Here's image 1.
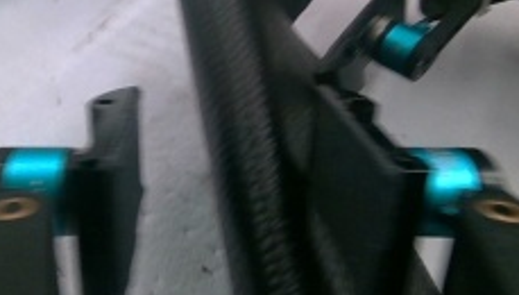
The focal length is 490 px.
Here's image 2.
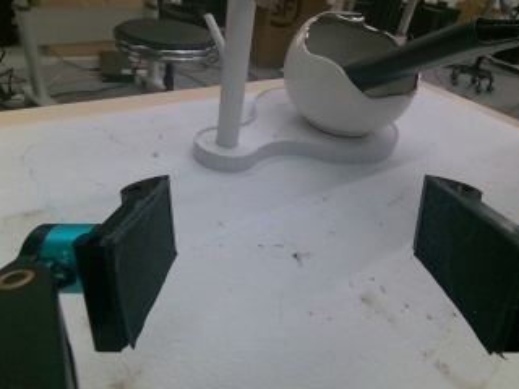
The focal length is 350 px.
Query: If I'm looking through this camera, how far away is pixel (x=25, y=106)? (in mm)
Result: Approximately 1602 millimetres
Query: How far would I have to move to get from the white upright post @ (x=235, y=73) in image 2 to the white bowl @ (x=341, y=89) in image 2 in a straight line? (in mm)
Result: Approximately 96 millimetres
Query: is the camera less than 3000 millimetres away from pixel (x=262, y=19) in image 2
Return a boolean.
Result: True
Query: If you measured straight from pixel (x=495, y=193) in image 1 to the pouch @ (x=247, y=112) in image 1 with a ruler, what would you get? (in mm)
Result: Approximately 46 millimetres
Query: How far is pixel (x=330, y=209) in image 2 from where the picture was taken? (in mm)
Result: Approximately 284 millimetres
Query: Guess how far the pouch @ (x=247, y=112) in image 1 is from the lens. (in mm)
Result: Approximately 102 millimetres
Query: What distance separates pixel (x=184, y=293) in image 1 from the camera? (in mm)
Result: Approximately 150 millimetres
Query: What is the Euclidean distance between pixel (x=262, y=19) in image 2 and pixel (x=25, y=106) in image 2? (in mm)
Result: Approximately 1495 millimetres
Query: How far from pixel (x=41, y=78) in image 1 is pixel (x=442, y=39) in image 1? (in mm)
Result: Approximately 145 millimetres
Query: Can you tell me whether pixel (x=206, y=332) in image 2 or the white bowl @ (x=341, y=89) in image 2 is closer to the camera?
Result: Pixel (x=206, y=332) in image 2
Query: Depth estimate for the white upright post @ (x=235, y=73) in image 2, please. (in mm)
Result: Approximately 278 millimetres
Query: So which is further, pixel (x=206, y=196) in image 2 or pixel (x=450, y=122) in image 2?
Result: Pixel (x=450, y=122) in image 2
